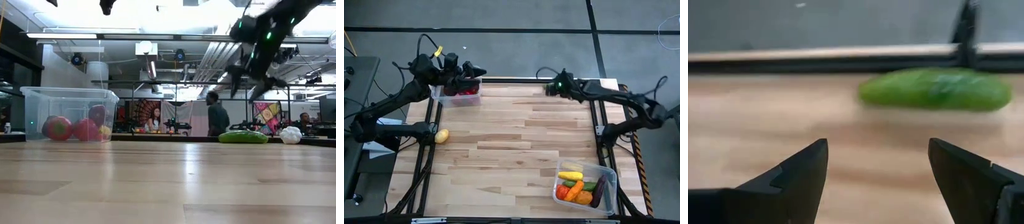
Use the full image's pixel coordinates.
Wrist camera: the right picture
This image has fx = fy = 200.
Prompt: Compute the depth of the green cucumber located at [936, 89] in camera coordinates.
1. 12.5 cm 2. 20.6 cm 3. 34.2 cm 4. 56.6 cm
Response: 2. 20.6 cm

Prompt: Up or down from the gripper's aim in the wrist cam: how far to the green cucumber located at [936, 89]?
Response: 0.5 cm up.

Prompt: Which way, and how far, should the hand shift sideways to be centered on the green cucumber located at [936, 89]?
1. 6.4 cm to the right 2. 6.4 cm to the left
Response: 1. 6.4 cm to the right

